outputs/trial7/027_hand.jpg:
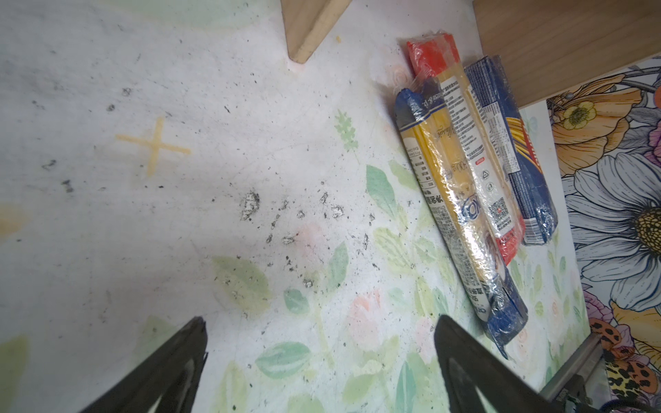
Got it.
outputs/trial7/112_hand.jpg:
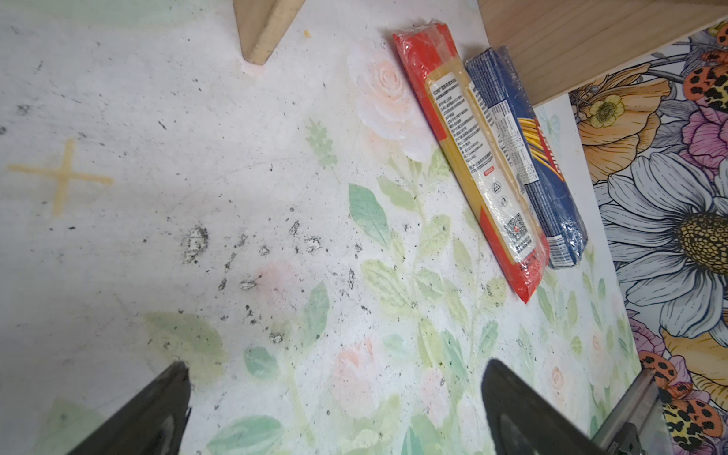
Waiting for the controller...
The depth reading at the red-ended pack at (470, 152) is 29.3 cm.
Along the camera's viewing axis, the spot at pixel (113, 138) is 12.9 cm out.
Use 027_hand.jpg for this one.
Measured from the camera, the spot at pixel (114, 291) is 11.0 cm away.
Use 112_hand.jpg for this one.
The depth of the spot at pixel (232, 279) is 15.6 cm.
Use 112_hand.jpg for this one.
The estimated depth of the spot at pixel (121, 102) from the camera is 13.3 cm.
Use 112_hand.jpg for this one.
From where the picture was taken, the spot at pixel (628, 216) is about 64.9 cm away.
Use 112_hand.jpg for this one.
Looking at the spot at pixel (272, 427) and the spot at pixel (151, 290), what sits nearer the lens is the spot at pixel (151, 290).
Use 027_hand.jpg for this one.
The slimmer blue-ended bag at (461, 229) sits 23.6 cm from the camera.
